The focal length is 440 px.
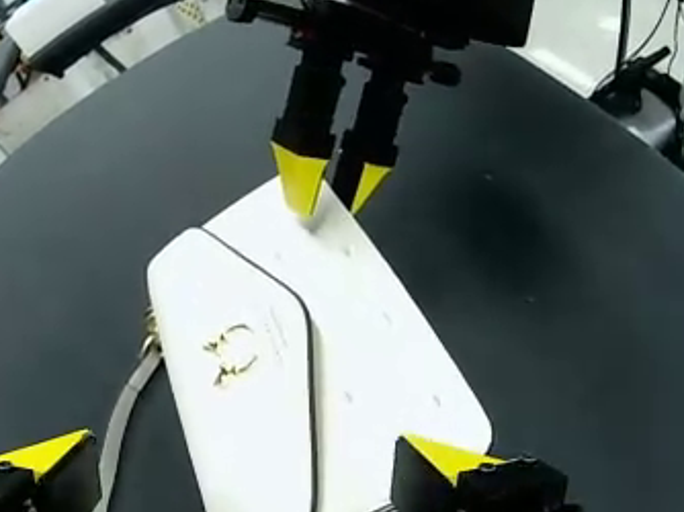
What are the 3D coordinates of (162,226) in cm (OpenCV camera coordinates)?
(-15.8, -2.8, 36.2)

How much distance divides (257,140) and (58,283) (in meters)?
0.24

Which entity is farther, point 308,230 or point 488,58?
point 488,58

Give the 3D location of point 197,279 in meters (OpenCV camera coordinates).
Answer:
(-0.082, 0.013, 0.239)

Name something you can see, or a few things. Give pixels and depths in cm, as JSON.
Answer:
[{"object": "metal clasp", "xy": [230, 349], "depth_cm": 20.7}]

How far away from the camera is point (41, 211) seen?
438 millimetres

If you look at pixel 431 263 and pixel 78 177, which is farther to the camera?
pixel 78 177

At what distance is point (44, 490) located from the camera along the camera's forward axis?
0.06m

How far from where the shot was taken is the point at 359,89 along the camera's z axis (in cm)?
41.6

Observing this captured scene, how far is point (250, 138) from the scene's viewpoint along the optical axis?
15.97 inches

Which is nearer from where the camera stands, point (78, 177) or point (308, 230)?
point (308, 230)

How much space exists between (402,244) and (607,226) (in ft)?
0.51

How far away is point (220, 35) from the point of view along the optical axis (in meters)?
0.59

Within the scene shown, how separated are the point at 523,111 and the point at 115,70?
1492 mm

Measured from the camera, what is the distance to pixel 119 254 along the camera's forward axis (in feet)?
1.16

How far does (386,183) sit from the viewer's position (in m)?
0.33

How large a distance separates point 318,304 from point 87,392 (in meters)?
0.20

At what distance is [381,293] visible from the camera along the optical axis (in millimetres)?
208
